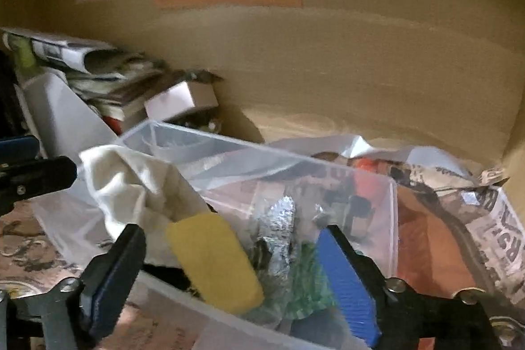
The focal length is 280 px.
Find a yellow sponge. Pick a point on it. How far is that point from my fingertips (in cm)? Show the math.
Where the fingertips would meet: pixel (233, 235), depth ≈ 12.9 cm
Yellow sponge: pixel (214, 261), depth ≈ 14.7 cm
Ahead = object depth − fingertip depth = 14.7 − 12.9 = 1.8 cm
Right of the fingertips ≈ -1.1 cm
Down from the fingertips ≈ 2.0 cm
Straight-line distance = √(ahead² + right² + down²) = √(1.8² + (-1.1)² + 2.0²) = 2.9 cm
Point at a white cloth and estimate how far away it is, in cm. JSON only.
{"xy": [131, 186], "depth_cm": 17.6}
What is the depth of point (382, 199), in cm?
21.1
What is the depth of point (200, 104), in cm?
33.7
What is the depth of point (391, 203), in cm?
18.3
